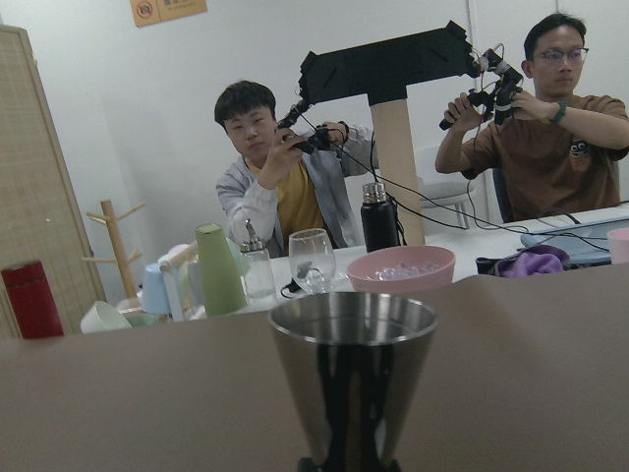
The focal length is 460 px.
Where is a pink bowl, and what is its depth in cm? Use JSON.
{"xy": [430, 263], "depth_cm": 87.9}
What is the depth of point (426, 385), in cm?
43.6
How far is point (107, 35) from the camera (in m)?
2.481
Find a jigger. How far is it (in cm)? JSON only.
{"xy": [361, 410], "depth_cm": 20.4}
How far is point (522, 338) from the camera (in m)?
0.487
